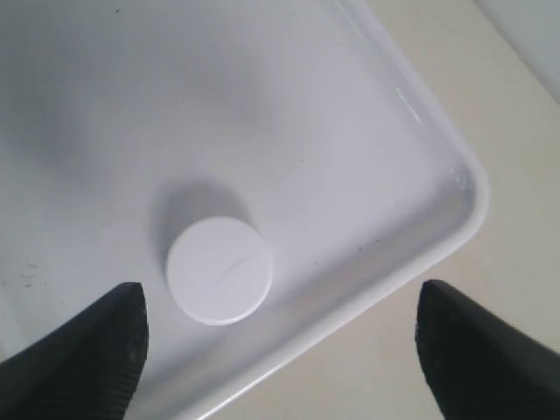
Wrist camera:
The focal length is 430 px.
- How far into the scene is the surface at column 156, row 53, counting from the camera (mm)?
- About 197 millimetres.
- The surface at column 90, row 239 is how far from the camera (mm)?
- About 168 millimetres.
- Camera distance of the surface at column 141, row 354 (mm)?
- About 115 millimetres.
